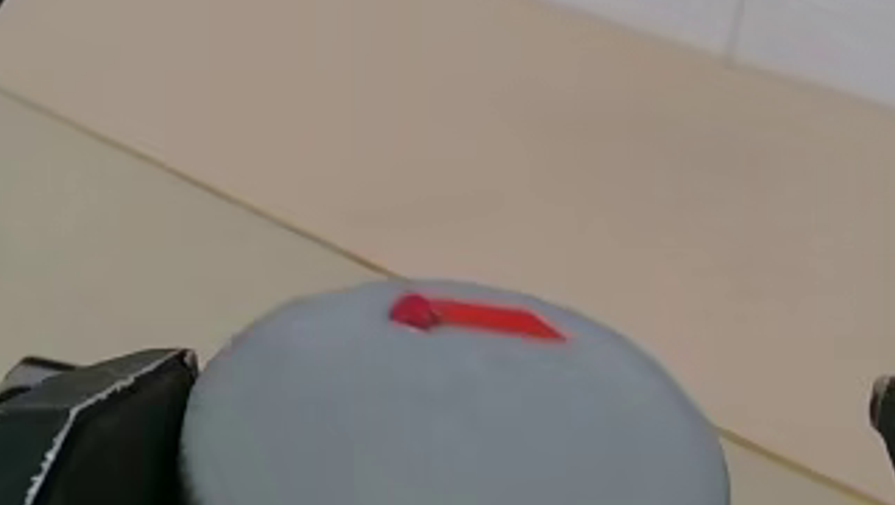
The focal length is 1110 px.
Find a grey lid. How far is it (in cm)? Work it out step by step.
Location: (453, 464)
Edge pixels: (188, 502), (726, 502)
Size in the image = 726 − 188 = 538 px
Real size ≈ 4.2 cm
Depth = focal length × real size / size in the image = 1110 × 4.2 / 538 = 8.7 cm
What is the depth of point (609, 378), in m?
0.096
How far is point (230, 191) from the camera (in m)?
0.439
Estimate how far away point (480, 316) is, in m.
0.101
